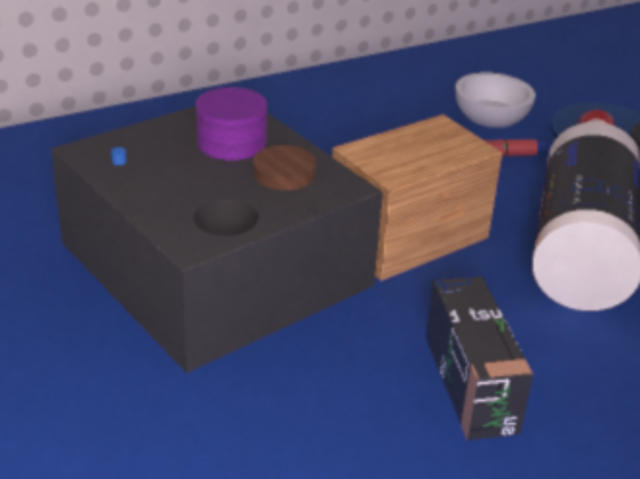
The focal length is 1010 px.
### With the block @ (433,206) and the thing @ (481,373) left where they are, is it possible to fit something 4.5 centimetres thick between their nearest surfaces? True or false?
true

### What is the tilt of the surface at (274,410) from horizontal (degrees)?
0°

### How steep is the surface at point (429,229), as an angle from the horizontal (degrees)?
89°

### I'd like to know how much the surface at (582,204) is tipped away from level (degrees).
17°

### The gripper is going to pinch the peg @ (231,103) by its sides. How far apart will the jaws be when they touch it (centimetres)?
4.6 centimetres

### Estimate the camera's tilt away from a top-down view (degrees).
55°

